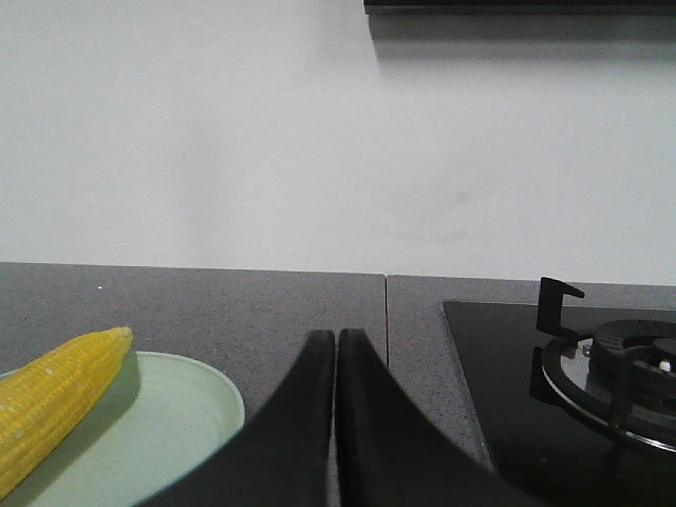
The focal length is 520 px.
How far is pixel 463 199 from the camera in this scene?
630 millimetres

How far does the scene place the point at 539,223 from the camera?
631 mm

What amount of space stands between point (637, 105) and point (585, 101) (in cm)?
5.6

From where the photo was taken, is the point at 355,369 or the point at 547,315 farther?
the point at 547,315

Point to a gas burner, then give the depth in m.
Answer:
(623, 370), 0.350 m

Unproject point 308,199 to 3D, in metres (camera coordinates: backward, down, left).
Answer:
(-0.646, -0.045, 0.036)

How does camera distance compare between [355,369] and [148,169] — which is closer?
[355,369]

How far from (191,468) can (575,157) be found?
520 millimetres

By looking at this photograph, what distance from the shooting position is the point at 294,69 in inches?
23.87

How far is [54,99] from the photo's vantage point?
0.638 m

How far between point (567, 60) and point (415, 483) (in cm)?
61.1

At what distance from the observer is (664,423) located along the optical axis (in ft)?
1.107

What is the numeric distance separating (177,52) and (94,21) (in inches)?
3.92

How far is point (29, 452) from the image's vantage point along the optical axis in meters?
0.274

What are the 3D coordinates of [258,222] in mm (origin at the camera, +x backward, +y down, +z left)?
(-659, -16, 100)

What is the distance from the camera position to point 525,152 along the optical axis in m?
0.609

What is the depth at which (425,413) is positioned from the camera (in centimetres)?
36.2

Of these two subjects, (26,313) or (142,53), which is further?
(142,53)
